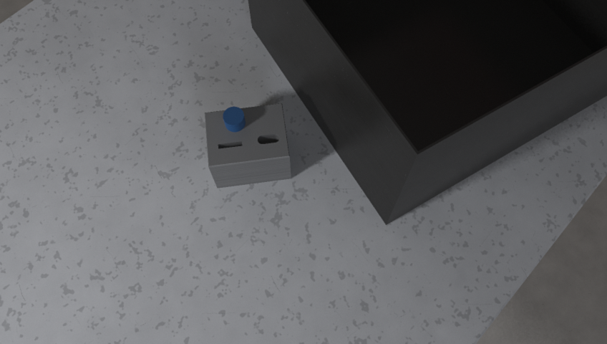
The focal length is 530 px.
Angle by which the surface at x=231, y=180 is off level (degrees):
90
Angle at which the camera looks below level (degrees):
67
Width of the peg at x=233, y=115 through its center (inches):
0.7
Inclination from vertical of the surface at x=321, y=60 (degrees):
0
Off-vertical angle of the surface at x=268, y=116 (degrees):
90
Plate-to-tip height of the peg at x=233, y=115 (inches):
0.5
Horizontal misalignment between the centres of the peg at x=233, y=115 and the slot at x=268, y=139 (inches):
1.3
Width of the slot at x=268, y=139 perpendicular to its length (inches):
0.3
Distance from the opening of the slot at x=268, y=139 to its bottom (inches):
0.5
